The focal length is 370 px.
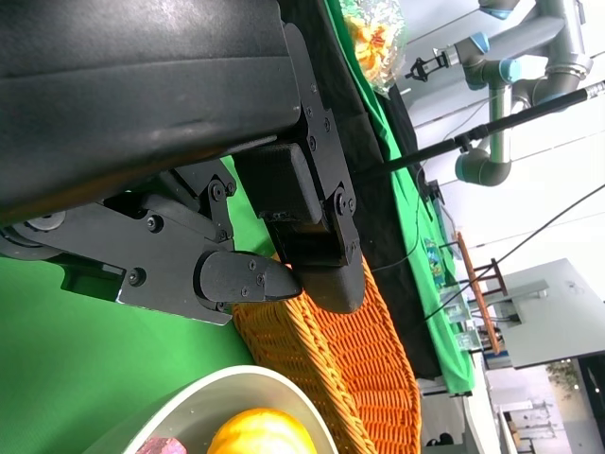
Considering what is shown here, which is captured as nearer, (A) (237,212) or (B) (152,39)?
(B) (152,39)

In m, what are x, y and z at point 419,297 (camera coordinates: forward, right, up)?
(0.952, 0.283, -0.179)

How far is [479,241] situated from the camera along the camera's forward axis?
2.052m

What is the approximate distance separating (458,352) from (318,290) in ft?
3.249

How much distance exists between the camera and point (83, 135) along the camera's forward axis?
0.059 m

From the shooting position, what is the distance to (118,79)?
0.202 feet

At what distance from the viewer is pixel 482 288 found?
4.592 feet

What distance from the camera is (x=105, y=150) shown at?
0.062 meters

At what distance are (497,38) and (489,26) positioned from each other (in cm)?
23.3

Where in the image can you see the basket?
(331, 363)

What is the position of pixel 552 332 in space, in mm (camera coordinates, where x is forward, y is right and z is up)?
(1292, 861, -370)

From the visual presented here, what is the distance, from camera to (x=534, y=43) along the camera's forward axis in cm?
141.1

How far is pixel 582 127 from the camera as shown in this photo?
177.4 centimetres

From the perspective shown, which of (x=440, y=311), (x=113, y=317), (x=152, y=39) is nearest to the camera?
(x=152, y=39)

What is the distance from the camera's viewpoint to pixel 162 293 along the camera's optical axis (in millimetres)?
104

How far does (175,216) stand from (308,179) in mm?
43

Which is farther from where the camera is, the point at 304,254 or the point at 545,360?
the point at 545,360

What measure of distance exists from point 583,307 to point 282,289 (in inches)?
61.84
